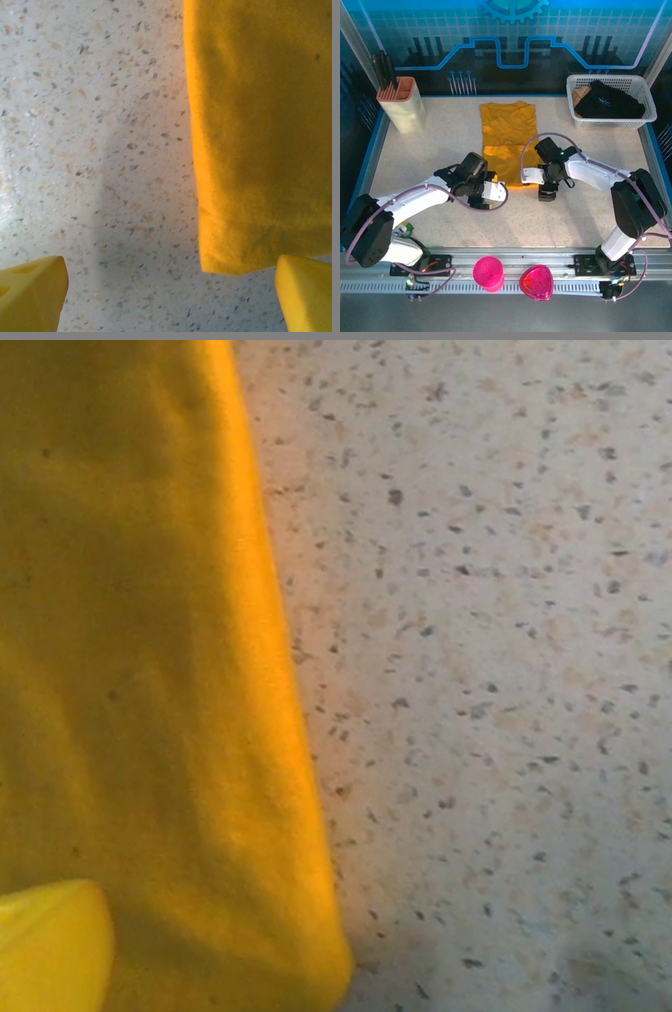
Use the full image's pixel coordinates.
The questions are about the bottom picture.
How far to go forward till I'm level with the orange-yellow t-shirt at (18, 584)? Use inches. 4.4 in
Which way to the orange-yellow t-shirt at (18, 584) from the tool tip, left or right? left
